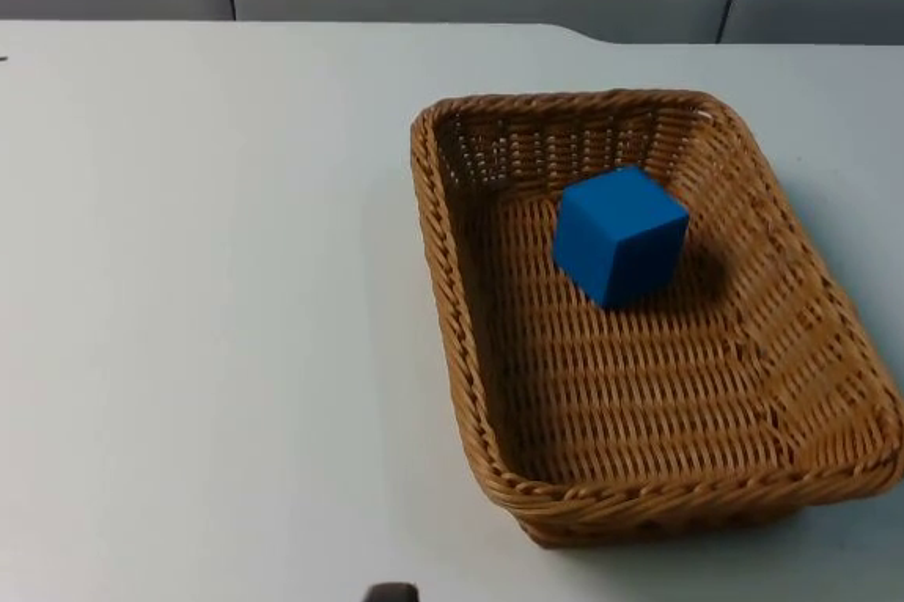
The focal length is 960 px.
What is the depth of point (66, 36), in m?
0.719
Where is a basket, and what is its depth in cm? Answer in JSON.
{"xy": [448, 293], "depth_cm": 47.4}
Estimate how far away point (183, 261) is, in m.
0.567
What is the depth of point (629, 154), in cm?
60.7
